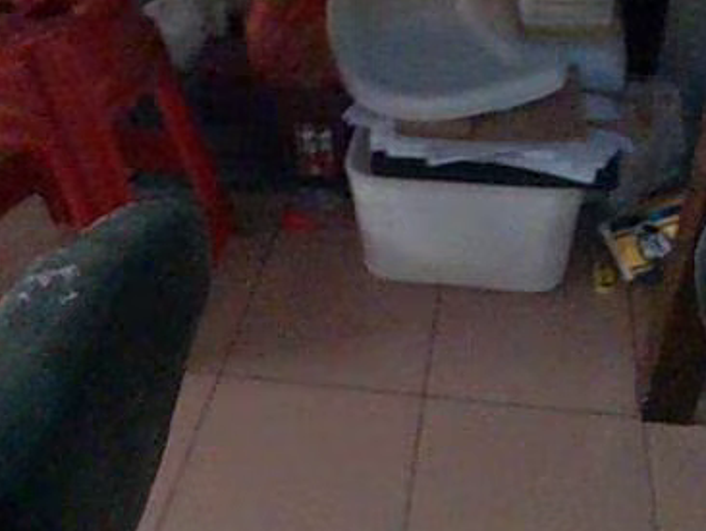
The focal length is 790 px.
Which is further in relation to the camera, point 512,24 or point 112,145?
point 512,24

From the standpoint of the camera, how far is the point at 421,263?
1.074m

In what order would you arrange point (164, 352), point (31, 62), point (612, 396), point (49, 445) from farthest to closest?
point (612, 396)
point (31, 62)
point (164, 352)
point (49, 445)

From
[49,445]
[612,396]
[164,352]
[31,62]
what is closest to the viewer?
[49,445]

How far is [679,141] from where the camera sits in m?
1.008

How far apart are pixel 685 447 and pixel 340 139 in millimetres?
645

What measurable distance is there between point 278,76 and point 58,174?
0.406 meters

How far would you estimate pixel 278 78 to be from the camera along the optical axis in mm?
1158

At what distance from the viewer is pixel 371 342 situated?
1.044m

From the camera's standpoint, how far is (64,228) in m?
1.237

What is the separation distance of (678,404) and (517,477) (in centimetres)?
20.4

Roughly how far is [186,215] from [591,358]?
0.967 m

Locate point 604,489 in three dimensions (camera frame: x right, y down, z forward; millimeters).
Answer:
(280, 247, 882)

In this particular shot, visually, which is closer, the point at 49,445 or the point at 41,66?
the point at 49,445

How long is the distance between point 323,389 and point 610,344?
37.2 centimetres

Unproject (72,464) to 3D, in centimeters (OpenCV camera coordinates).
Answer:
(-2.3, 1.6, 6.8)

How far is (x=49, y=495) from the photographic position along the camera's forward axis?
0.065 meters

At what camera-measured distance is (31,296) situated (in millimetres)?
73

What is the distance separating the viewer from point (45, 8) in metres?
0.872

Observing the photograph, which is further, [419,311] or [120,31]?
[419,311]

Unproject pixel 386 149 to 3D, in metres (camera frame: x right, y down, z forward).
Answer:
(0.042, -0.143, 0.961)

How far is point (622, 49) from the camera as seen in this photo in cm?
102.5

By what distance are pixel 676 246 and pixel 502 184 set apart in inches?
8.86
